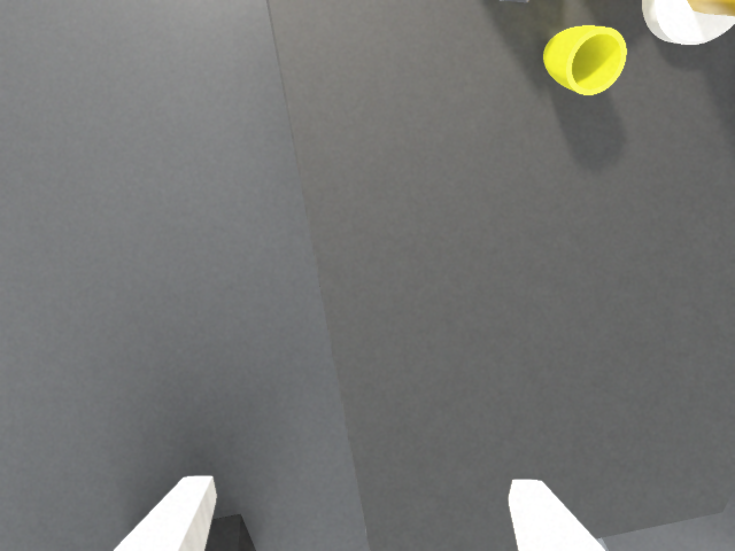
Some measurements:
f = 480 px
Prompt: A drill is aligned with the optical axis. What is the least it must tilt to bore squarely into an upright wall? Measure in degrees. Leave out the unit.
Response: 58

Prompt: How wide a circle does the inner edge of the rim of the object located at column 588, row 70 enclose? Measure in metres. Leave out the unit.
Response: 0.04

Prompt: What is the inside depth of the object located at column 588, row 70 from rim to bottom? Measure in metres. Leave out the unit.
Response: 0.05

